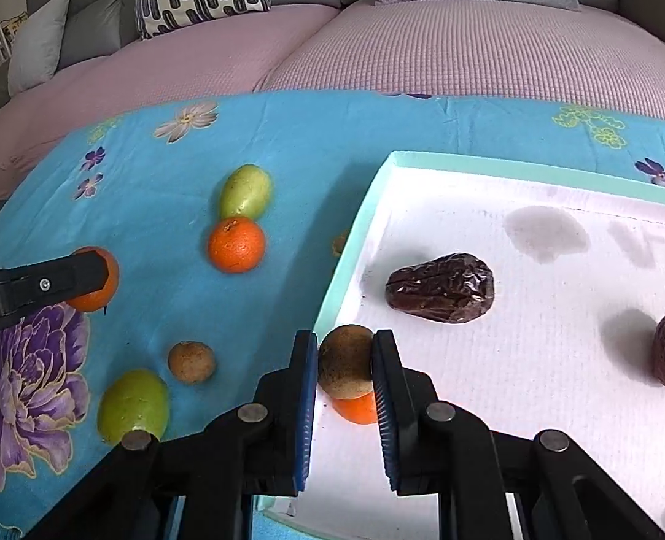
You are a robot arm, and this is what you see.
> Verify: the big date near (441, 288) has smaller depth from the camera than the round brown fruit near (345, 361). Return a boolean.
false
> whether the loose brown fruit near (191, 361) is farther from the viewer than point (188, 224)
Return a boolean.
false
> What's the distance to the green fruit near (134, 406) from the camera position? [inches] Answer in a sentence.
The distance between the lens and the green fruit near (134, 406) is 6.5 inches.
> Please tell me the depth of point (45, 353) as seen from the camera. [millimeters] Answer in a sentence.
The distance between the lens and point (45, 353) is 225 millimeters.
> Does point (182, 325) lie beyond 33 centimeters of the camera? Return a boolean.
false
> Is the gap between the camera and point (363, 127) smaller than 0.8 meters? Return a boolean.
true
